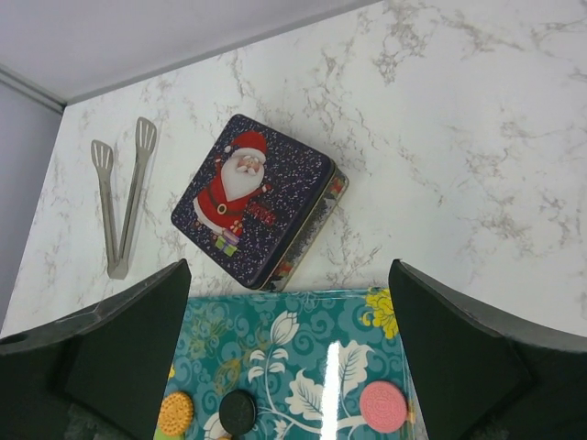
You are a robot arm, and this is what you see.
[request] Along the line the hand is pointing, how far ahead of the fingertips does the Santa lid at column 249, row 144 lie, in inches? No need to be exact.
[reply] Approximately 11 in
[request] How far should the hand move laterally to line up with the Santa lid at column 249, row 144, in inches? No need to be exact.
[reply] Left: 2 in
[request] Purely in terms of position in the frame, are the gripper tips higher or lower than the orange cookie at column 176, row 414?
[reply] Higher
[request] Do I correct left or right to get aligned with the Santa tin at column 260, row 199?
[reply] Left
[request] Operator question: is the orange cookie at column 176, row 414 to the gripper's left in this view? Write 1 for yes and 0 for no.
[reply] 1
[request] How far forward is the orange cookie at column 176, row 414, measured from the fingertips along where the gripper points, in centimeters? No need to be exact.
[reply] Approximately 2 cm
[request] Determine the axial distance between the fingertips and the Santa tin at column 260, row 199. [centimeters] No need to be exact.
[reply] Approximately 20 cm
